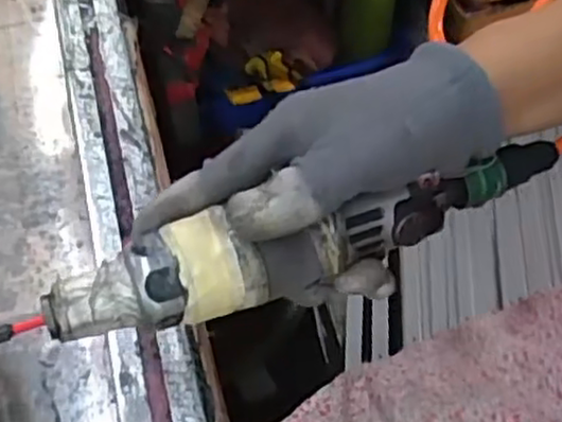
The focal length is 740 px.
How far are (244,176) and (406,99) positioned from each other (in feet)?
0.245

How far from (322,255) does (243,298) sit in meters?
0.038

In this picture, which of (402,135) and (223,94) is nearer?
(402,135)

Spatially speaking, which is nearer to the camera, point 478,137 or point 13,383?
point 478,137

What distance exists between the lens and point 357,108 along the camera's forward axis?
0.290m

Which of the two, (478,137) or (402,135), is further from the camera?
(478,137)

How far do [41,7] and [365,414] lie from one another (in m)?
0.340

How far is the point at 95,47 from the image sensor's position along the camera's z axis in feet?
1.534

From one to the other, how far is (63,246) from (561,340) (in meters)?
0.295

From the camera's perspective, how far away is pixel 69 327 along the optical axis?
28.5 centimetres

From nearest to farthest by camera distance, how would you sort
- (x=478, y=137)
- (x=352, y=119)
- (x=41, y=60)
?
(x=352, y=119)
(x=478, y=137)
(x=41, y=60)

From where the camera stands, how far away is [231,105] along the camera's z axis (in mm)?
852

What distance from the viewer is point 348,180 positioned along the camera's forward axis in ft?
0.953

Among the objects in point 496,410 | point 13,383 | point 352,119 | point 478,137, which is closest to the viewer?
point 352,119

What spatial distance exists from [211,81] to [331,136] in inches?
23.27

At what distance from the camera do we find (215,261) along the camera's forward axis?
0.958ft

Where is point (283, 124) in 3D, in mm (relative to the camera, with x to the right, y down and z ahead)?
(1, -37, 315)

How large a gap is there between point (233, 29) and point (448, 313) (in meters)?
0.437

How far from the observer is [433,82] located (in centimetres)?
30.0

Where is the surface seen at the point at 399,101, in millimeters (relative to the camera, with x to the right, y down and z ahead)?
(47, -44, 292)

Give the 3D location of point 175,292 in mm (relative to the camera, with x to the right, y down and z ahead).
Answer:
(-41, 31, 290)

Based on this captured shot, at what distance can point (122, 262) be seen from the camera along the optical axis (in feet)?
0.969

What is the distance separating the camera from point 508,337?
479 mm
